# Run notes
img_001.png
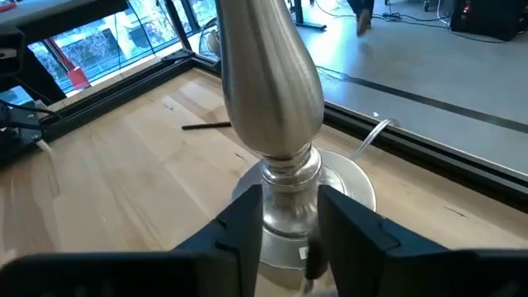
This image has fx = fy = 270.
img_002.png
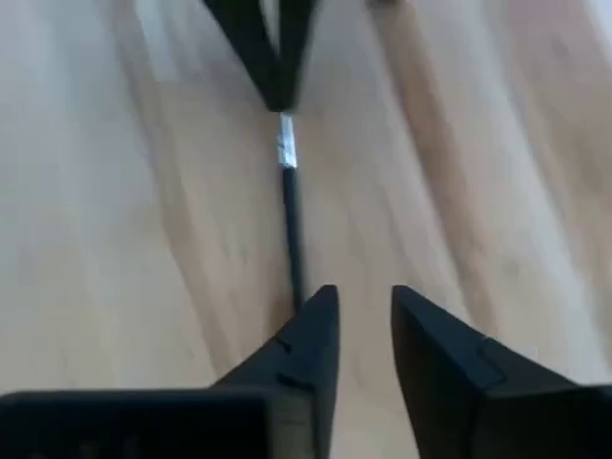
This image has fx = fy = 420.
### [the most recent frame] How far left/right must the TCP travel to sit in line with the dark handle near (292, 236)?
1.0 in left.

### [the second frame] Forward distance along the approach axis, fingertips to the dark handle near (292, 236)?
~1.7 in.

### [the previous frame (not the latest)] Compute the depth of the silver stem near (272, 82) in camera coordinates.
~5.3 in.

